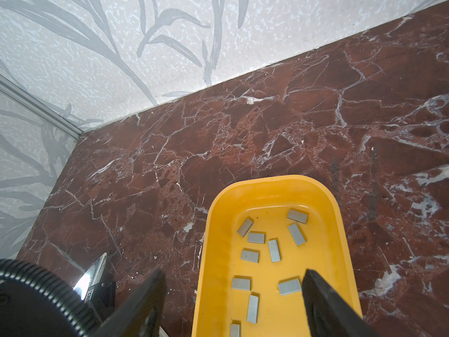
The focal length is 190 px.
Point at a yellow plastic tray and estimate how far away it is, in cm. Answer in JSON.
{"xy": [262, 199], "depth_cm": 29.3}
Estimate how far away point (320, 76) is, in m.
0.40
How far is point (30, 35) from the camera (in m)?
0.48
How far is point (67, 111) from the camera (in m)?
0.69
